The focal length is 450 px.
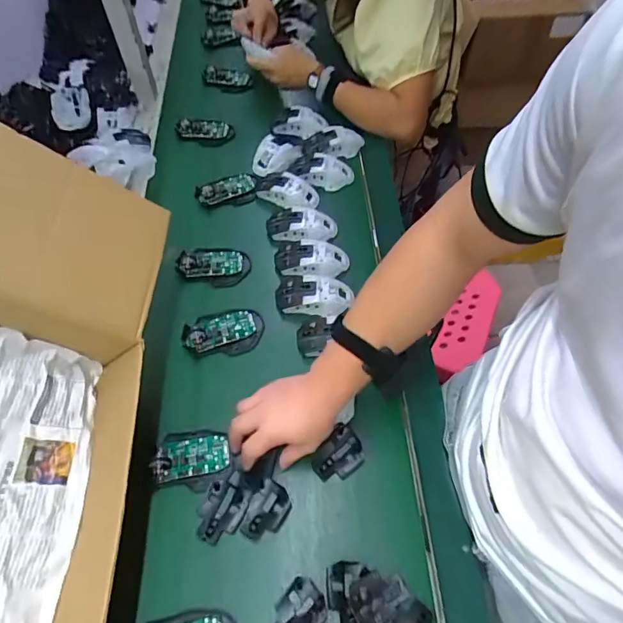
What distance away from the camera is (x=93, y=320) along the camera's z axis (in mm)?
488

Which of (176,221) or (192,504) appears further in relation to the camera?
(176,221)

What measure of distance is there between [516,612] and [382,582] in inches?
5.45

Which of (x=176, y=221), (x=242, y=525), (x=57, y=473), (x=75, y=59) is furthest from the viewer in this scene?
(x=75, y=59)

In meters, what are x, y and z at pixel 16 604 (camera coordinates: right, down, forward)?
(-0.266, 0.264, 0.408)

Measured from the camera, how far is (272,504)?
1.776 ft

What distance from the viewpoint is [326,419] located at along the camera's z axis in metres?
0.51

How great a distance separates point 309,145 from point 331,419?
1.793 ft

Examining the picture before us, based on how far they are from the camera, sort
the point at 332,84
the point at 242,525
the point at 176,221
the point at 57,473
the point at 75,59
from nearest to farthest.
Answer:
the point at 57,473, the point at 242,525, the point at 176,221, the point at 332,84, the point at 75,59

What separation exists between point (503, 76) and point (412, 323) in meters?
1.30

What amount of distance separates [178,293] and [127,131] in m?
0.38

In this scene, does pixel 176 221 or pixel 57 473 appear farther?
pixel 176 221

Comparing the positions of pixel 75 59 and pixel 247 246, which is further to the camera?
pixel 75 59

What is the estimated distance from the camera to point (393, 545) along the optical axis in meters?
0.52

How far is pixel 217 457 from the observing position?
22.18 inches

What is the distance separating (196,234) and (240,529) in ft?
1.56

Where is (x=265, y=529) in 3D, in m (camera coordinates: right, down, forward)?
(-0.053, 0.253, 0.526)

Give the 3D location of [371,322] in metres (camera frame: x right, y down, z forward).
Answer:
(0.062, 0.011, 0.469)

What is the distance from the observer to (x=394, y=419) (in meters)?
0.59

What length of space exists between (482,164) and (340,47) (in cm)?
73.7

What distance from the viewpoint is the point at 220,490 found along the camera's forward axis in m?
0.55

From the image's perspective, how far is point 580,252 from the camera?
273 millimetres

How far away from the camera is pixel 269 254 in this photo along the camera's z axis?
792 millimetres
